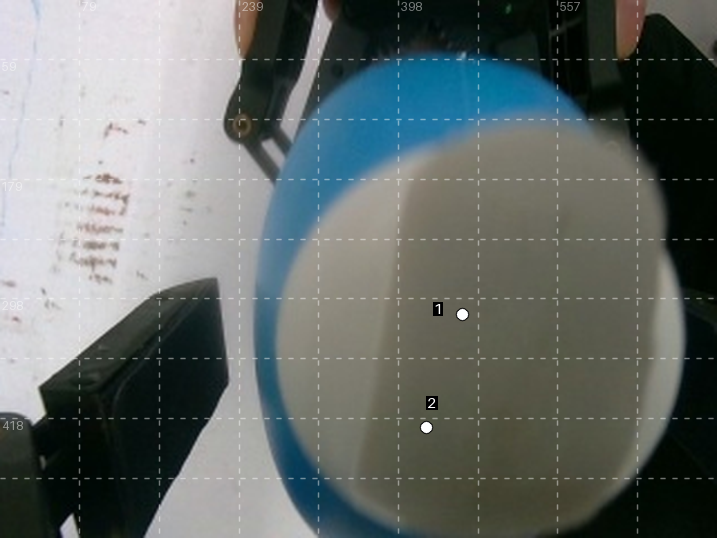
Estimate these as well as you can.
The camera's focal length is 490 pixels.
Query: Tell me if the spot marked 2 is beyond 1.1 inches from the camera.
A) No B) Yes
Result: B) Yes
